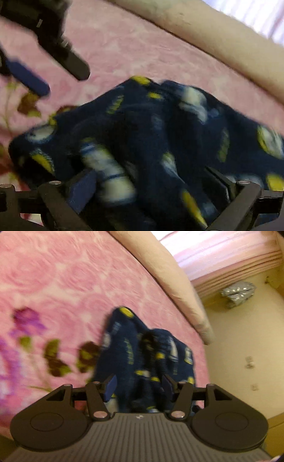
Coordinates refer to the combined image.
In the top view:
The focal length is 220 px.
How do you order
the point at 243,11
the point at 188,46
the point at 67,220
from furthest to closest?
1. the point at 243,11
2. the point at 188,46
3. the point at 67,220

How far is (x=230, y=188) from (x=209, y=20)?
778 mm

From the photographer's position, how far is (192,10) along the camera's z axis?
29.82 inches

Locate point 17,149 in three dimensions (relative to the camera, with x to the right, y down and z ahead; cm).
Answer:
(-11.4, 3.1, 18.1)

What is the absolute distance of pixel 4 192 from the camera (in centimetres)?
7.3

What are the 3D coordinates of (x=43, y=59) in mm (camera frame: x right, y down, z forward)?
(-171, -97, 354)

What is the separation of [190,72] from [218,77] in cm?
9.4

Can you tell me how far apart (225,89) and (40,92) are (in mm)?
464

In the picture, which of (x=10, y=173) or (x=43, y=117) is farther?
(x=43, y=117)

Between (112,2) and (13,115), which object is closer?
(13,115)

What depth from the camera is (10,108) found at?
24.3cm

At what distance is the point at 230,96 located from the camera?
519 mm

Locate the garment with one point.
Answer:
(164,137)

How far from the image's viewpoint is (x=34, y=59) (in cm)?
34.3

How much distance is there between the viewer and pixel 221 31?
27.77 inches

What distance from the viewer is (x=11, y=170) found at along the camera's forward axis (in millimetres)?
184

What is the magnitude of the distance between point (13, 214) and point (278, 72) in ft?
2.584

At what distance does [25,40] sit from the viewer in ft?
1.253
